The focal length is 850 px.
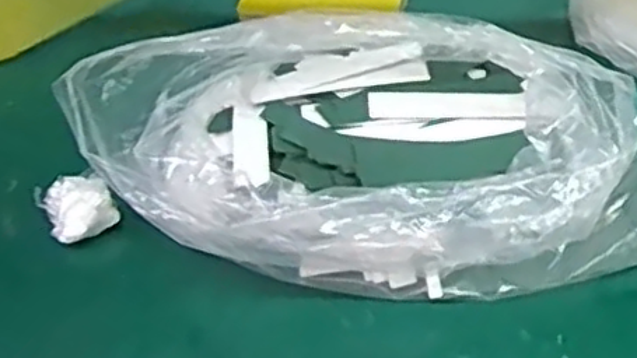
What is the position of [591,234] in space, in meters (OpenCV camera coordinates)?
(0.188, 0.038, 0.578)

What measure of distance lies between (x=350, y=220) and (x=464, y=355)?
0.390 ft

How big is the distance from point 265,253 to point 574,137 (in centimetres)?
22.7

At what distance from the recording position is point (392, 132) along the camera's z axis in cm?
62.8

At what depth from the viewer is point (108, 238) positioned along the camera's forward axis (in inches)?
25.23

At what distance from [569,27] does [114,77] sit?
1.229ft

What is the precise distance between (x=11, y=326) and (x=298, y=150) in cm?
23.3

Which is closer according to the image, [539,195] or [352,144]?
[539,195]

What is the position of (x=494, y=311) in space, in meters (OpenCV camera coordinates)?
(0.118, 0.089, 0.568)

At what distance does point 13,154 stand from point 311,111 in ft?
0.80

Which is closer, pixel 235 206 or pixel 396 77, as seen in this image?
pixel 235 206

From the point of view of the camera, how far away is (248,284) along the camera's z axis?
597 mm

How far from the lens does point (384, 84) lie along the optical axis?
2.139ft

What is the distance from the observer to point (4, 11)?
0.75 metres

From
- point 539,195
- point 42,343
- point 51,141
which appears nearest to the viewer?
point 539,195

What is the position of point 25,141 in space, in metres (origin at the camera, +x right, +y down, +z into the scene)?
(-0.232, -0.030, 0.698)

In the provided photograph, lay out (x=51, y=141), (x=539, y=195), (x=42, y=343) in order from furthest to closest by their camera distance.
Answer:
(x=51, y=141) → (x=42, y=343) → (x=539, y=195)

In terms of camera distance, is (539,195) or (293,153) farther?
(293,153)

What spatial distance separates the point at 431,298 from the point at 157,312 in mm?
187

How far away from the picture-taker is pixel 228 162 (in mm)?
617

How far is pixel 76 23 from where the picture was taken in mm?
769

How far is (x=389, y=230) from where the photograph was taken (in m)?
0.54

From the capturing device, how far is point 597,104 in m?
0.58
